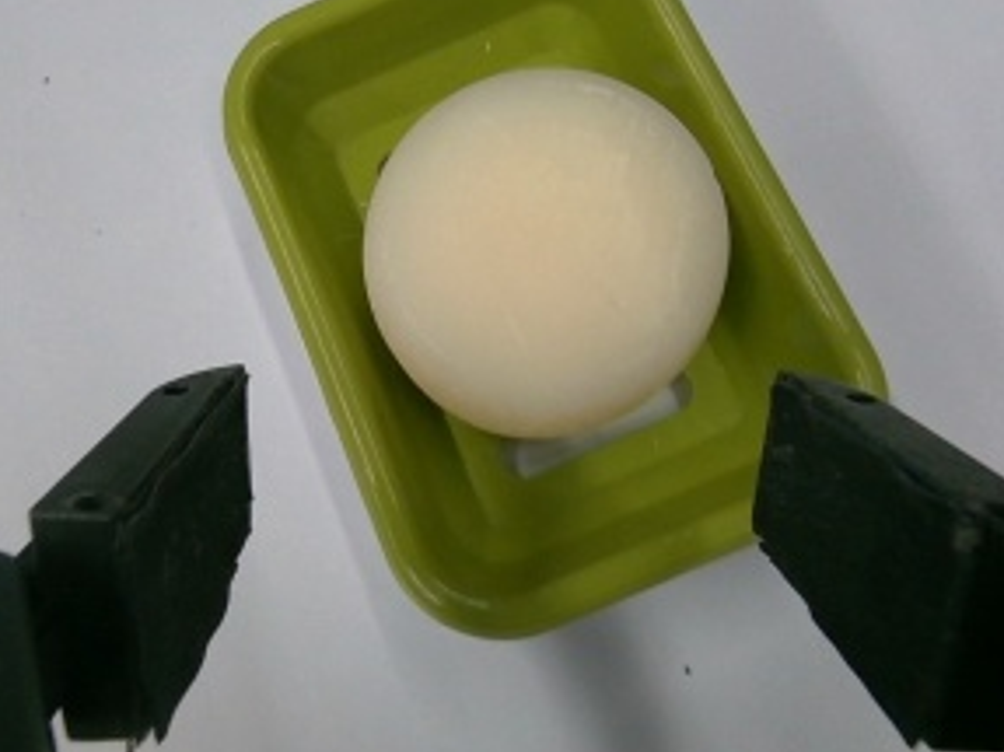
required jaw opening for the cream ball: 6.3 cm.
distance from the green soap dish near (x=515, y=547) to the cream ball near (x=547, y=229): 6.2 cm.
